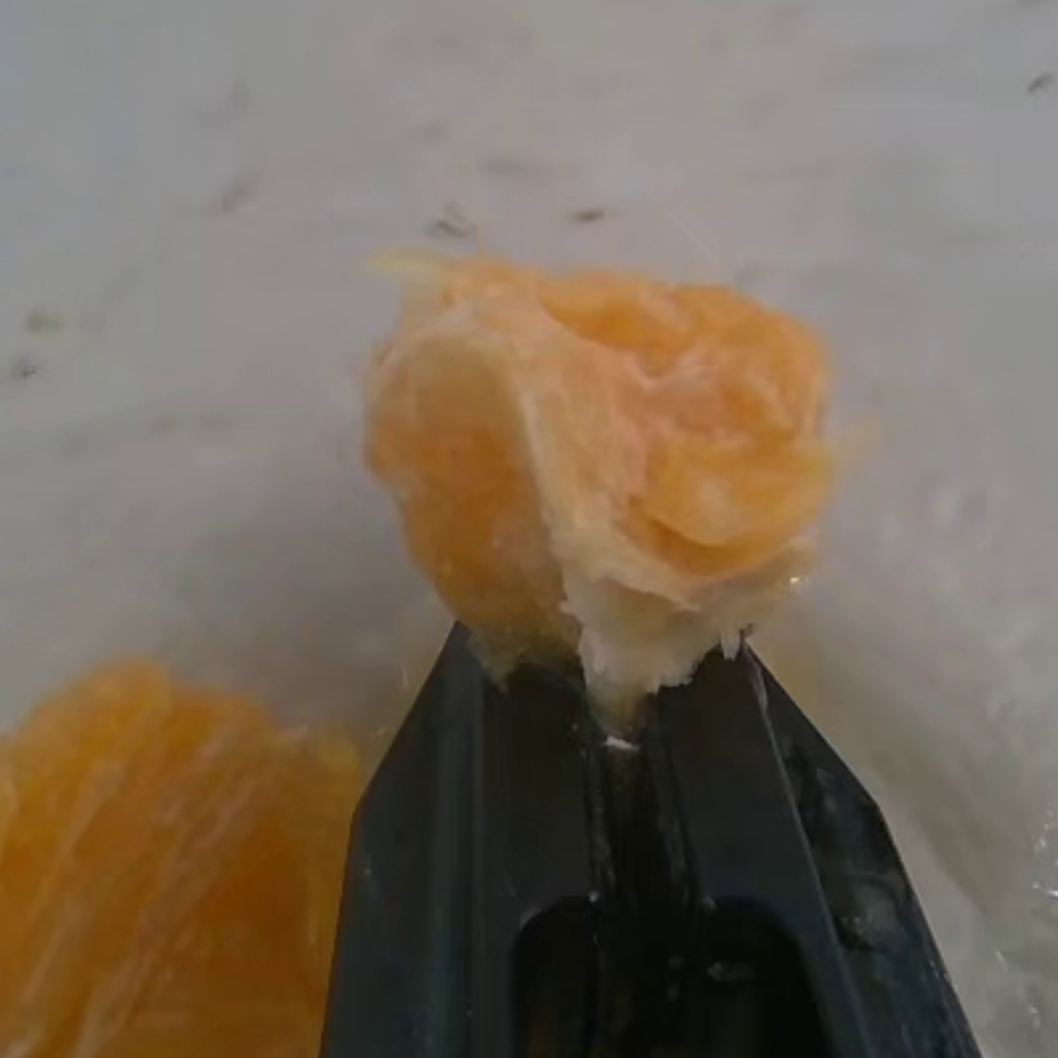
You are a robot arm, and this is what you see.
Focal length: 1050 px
Q1. Can I get the width of the orange segments? In metres, please. Answer in JSON.
A1. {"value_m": 0.034}

Q2. Please tell me the depth of the orange segments as seen from the camera. In metres, please. Answer in JSON.
A2. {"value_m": 0.074}

